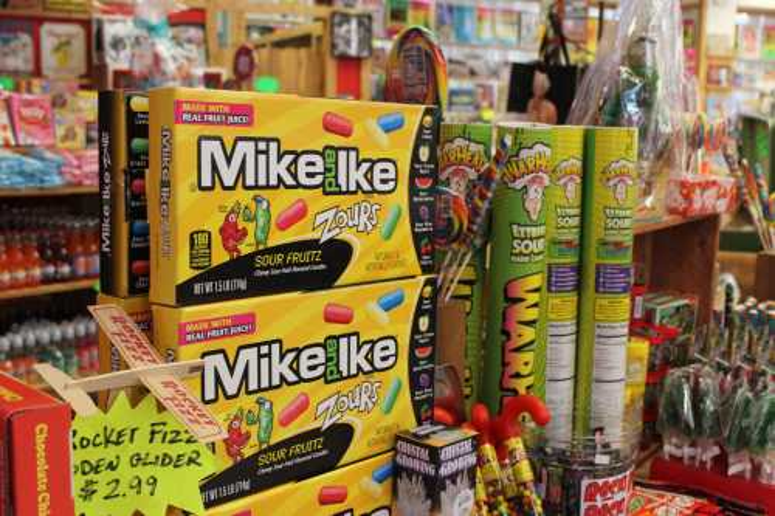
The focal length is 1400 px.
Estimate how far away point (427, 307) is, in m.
1.308
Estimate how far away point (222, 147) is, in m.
1.137
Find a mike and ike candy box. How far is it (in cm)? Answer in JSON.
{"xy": [284, 194], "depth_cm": 118.2}
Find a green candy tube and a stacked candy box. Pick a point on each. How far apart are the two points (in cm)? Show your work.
Green candy tube: pixel (563, 278), depth: about 148.8 cm
Stacked candy box: pixel (306, 375), depth: about 121.6 cm
Gap in the image plane: about 27.1 cm
Depth gap = 148.8 - 121.6 = 27.2 cm
Total distance = sqrt(gap in the image plane^2 + depth gap^2) = sqrt(27.1^2 + 27.2^2) = 38.4 cm
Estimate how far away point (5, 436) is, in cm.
100.1
